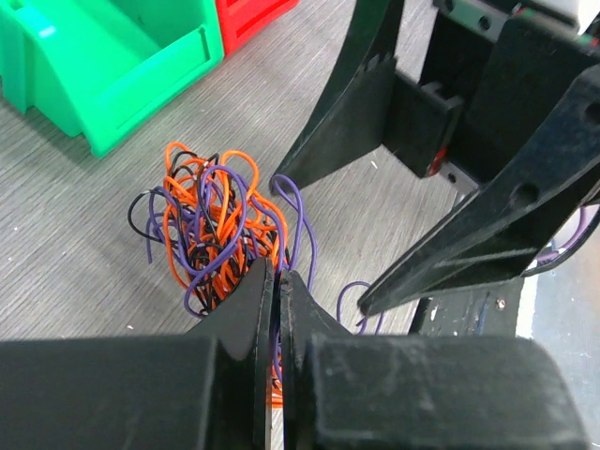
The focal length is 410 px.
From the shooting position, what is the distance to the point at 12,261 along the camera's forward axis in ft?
0.654

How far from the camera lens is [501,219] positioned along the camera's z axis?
0.491 ft

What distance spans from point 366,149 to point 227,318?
174 millimetres

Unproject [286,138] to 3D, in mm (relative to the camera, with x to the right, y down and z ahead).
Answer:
(-11, -71, 330)

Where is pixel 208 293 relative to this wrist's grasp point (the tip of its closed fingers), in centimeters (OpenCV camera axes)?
(-3.0, 1.0, 1.8)

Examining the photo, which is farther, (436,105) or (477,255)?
(436,105)

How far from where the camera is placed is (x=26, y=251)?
0.204m

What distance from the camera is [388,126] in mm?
235

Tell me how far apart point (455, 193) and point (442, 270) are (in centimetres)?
27.8

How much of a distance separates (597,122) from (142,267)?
0.220 m

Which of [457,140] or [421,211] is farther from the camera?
[421,211]

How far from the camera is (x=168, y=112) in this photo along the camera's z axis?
27.8cm

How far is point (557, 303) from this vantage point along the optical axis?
1.507 ft

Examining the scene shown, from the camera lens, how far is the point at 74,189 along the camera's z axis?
0.746 feet

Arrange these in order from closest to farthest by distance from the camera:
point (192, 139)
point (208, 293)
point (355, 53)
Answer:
point (208, 293), point (355, 53), point (192, 139)

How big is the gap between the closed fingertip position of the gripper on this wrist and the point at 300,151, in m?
0.083

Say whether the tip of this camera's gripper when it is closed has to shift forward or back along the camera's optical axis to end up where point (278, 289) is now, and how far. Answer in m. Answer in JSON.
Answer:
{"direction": "back", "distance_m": 0.034}

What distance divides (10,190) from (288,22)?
0.933 ft

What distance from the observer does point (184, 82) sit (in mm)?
255

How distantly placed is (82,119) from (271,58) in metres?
0.199

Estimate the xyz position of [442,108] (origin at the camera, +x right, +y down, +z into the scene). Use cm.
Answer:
(6.7, -5.5, 19.3)

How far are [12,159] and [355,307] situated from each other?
0.241 m

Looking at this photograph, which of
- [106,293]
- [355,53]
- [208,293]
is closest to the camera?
[208,293]

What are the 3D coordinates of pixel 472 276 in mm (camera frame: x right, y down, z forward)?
(80, 24, 192)

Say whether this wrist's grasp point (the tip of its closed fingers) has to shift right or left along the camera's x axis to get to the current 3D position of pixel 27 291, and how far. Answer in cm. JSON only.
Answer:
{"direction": "left", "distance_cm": 12.9}

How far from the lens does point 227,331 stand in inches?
3.27
